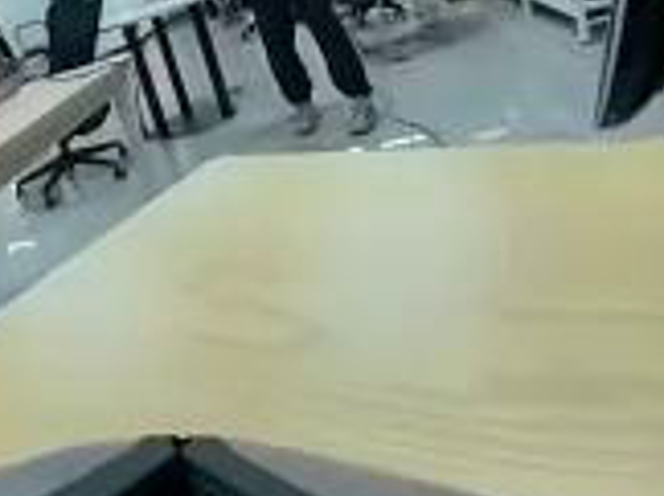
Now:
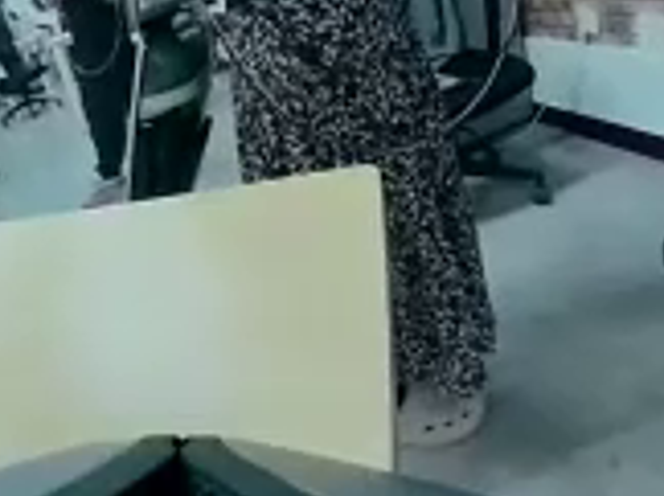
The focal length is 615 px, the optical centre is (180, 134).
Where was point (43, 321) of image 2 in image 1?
[513, 337]
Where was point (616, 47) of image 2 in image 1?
out of view
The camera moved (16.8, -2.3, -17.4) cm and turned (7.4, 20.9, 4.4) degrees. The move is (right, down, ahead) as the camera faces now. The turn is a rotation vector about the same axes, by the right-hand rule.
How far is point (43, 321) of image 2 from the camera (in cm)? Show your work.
In image 1: (513, 337)
Lens distortion: too large to triangulate
Estimated depth ≈ 46.0 cm
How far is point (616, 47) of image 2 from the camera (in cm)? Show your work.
In image 1: out of view, so can't triangulate
Estimated depth ≈ 183.0 cm
